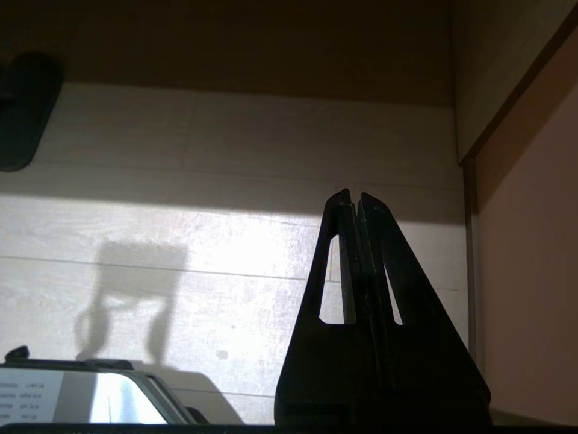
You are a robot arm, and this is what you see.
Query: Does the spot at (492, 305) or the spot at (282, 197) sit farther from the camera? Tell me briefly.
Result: The spot at (282, 197) is further away.
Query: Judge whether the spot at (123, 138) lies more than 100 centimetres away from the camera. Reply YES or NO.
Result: NO
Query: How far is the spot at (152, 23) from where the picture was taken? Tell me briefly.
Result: Around 91.7 centimetres.
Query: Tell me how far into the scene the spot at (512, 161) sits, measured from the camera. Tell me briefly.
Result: 55.3 centimetres or so.
